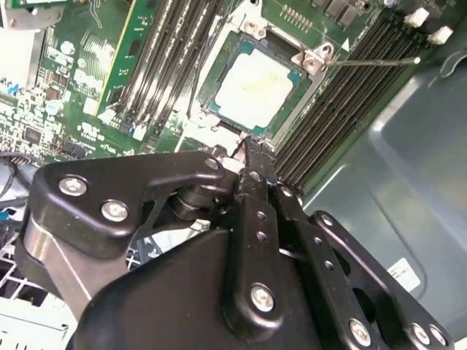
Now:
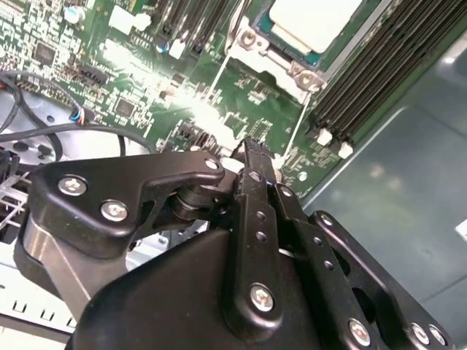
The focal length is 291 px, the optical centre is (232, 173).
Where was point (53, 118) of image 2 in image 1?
hidden
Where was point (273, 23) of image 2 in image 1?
[219, 107]
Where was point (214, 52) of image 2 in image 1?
[174, 128]
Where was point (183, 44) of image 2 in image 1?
[145, 127]
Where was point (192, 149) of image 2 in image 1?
hidden
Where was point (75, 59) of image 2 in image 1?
[58, 138]
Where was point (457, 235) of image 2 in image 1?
hidden
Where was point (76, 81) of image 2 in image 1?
[60, 154]
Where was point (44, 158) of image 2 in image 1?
hidden
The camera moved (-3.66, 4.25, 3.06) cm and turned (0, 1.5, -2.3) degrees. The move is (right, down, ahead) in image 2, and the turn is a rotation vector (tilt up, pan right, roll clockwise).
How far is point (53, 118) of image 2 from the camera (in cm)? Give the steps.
Same point in image 1: hidden, so can't triangulate
Depth: about 22.5 cm
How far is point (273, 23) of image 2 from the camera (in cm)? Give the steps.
Same point in image 1: (219, 107)
Lens distortion: small
Without the rotation = (219, 107) rotated by (0, -1.5, 2.3) degrees = (214, 106)
Disparity in y = 106 - 23 = 83 px
Pixels from centre = 106 - 173 = -67 px
Depth = (focal length * move down - pixels from centre * move ahead) / disparity = (291 * 4.25 - (-67) * 3.06) / 83 = (1236.75 - (-205.02)) / 83 = 1441.77 / 83 = 17.4 cm
